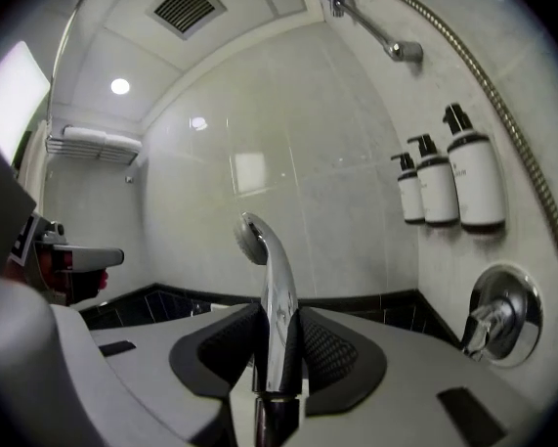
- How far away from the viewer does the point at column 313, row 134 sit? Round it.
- approximately 17 in
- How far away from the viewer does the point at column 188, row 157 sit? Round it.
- approximately 25 in
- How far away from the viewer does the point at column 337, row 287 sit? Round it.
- approximately 17 in
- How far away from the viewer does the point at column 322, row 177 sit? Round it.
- approximately 17 in
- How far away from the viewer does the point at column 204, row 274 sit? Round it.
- approximately 25 in
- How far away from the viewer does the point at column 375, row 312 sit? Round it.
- approximately 15 in
